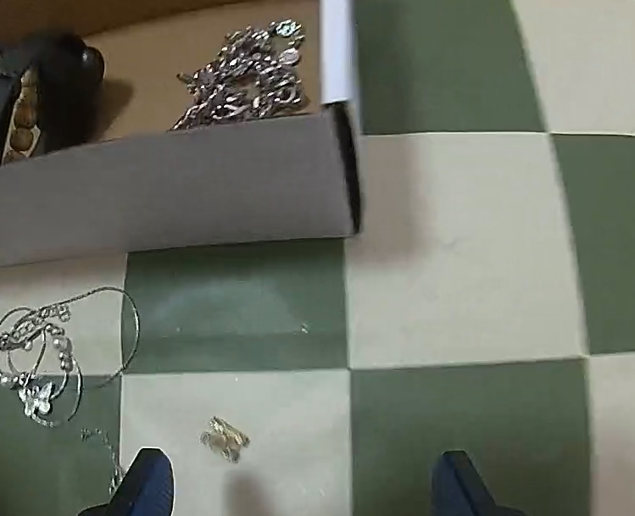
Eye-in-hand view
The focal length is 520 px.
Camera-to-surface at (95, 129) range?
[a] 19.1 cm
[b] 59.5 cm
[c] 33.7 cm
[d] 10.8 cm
a
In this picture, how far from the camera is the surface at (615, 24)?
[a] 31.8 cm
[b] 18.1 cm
b
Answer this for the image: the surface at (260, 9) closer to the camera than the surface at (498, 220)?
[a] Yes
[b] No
b
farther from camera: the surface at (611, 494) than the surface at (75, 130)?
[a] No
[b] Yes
a
